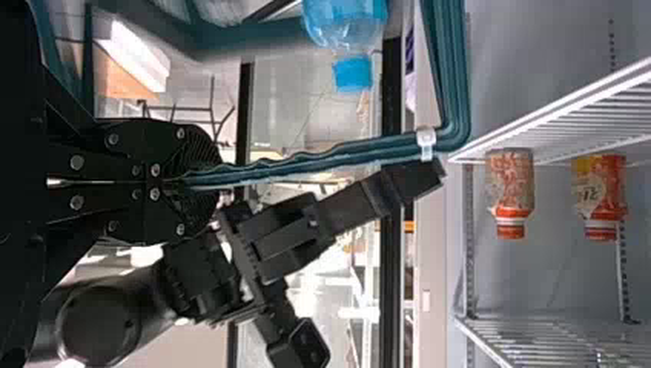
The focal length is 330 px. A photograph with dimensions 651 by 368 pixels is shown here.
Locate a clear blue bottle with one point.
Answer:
[346,23]

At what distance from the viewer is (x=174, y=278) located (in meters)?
0.304

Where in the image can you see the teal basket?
(452, 69)

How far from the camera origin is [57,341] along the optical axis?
260mm
